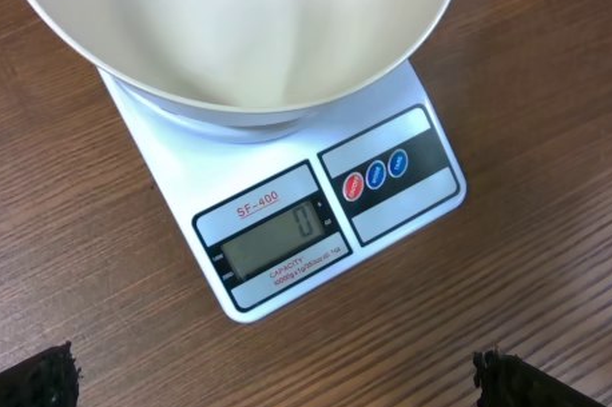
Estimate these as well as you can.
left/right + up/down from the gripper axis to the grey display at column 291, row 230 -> right by 0.2 cm and down by 3.2 cm
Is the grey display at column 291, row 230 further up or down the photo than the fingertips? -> up
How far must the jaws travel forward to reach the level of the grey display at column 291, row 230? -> 12.9 cm
